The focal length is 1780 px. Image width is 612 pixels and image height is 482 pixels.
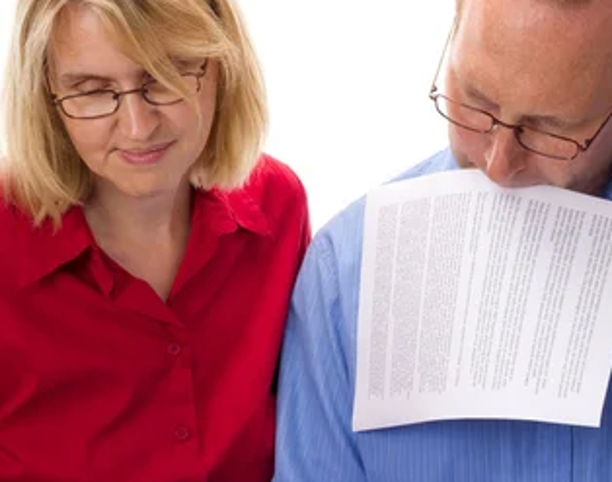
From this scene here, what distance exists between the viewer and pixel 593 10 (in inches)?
71.9

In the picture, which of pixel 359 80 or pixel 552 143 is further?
pixel 359 80

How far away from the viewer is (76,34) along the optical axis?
1977 mm

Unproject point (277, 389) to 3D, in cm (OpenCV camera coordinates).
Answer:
(-3, 18, 218)

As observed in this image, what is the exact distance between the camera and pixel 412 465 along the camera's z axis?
2.02 m

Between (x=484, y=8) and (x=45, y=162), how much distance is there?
0.54 meters

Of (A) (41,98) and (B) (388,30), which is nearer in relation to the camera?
(A) (41,98)

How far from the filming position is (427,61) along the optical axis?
3.71 m

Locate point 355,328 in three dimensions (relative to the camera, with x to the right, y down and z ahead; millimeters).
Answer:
(58, 102, 2081)

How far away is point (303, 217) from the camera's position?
7.56 feet

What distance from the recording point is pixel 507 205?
196 cm

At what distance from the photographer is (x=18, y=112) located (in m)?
2.04

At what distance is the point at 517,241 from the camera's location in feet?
6.41

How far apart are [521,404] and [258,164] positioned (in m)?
0.57

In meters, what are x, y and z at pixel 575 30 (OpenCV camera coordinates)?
(0.28, -0.21, 1.82)

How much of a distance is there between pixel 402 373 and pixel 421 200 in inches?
7.8

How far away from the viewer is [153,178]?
2.02 metres

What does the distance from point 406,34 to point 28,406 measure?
1832 millimetres

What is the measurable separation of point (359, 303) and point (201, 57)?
0.33 meters

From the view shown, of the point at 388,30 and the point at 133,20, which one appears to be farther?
the point at 388,30

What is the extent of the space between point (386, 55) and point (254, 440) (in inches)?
67.5
